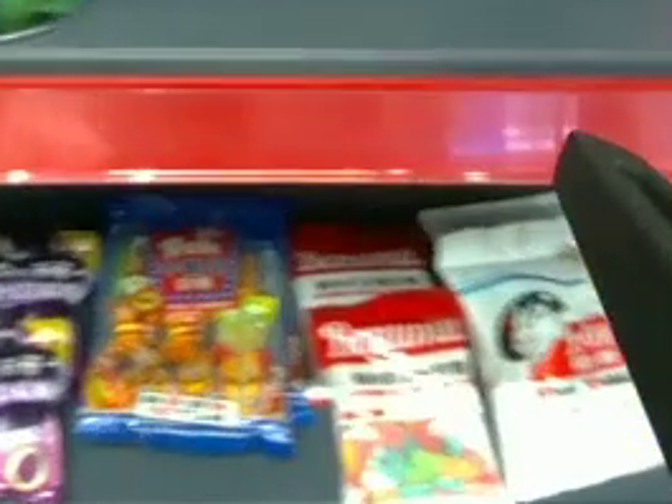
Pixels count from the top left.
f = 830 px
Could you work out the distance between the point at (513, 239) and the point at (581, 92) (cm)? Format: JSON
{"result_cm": 42}
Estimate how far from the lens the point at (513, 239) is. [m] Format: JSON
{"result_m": 0.74}
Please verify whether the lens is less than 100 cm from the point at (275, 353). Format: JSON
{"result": true}
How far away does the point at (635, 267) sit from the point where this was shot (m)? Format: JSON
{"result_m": 0.12}
